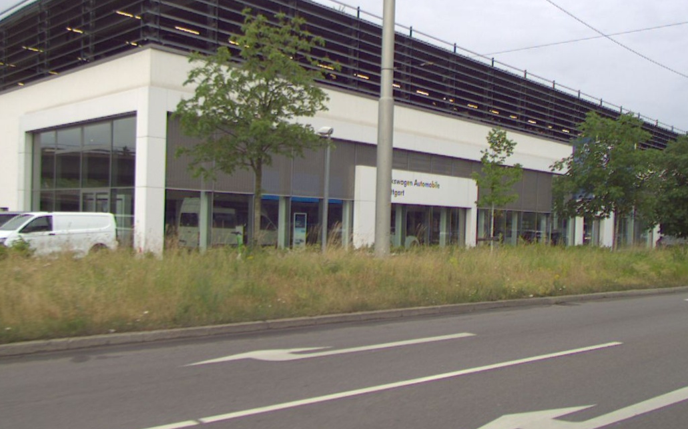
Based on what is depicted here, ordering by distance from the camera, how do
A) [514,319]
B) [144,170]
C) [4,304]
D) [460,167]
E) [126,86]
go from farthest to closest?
[460,167]
[126,86]
[144,170]
[514,319]
[4,304]

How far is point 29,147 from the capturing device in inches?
1345

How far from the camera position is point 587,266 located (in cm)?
1872

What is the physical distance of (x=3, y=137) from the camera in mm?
36728

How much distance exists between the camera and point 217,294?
10146mm

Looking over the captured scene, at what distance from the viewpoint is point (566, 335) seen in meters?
10.2

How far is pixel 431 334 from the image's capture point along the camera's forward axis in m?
9.80

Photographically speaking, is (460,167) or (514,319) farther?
(460,167)

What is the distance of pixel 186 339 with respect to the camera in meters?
8.93

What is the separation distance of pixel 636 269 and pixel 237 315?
15171 millimetres

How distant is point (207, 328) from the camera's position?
9383mm

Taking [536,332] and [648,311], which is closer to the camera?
[536,332]

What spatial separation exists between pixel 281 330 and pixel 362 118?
26691 mm

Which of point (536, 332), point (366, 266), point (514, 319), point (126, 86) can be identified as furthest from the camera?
point (126, 86)

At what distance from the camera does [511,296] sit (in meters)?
14.6

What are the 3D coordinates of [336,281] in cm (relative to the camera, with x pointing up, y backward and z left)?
(-130, -1320, 16)

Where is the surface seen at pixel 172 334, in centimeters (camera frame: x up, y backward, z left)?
(-160, -904, 238)

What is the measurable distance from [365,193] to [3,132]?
821 inches

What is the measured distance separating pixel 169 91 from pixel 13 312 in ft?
61.7

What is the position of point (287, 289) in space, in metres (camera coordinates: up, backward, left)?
(-1.30, -11.88, 1.04)

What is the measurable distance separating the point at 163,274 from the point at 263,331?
9.86 ft

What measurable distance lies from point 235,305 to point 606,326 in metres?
6.21

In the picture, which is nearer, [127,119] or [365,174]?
[127,119]
